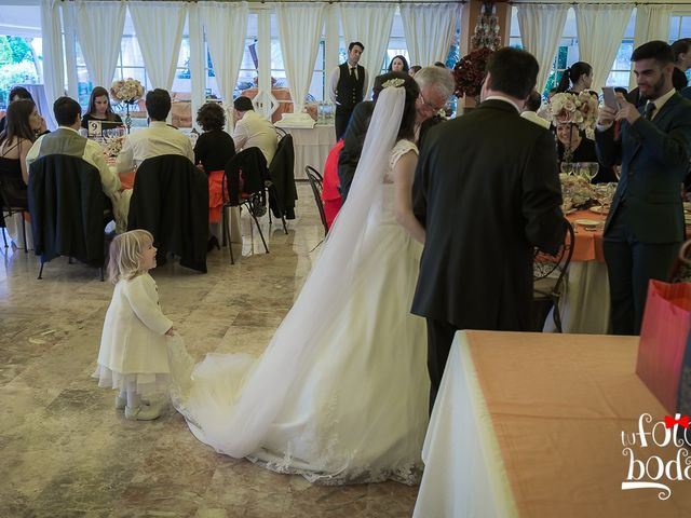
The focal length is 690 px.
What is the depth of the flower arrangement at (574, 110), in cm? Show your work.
Edges: (550, 110), (598, 110)
True size ≈ 25.6 cm
Apparent size = 598 − 550 = 48 px
Distance = focal length × true size ÷ apparent size = 690 × 25.6 ÷ 48 = 368.0 cm
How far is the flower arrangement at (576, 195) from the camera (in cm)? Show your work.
Edges: (565, 173), (565, 212)
True size ≈ 21.5 cm
Apparent size = 212 − 173 = 39 px
Distance = focal length × true size ÷ apparent size = 690 × 21.5 ÷ 39 = 380.4 cm
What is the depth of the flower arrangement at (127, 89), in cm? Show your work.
Edges: (109, 91), (144, 91)
True size ≈ 34.0 cm
Apparent size = 144 − 109 = 35 px
Distance = focal length × true size ÷ apparent size = 690 × 34.0 ÷ 35 = 670.3 cm
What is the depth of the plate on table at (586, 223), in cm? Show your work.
Edges: (572, 221), (602, 226)
True size ≈ 14.9 cm
Apparent size = √((602 − 572)² + (226 − 221)²) = 30 px
Distance = focal length × true size ÷ apparent size = 690 × 14.9 ÷ 30 = 342.7 cm
